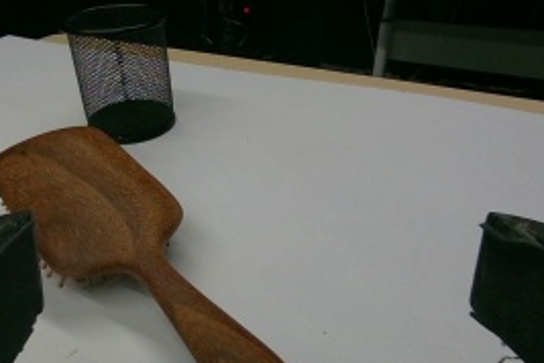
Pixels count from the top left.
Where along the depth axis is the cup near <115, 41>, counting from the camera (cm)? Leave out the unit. 33.7
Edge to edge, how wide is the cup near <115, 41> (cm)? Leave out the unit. 7.5
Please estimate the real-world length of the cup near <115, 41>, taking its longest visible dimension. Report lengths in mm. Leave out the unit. 126
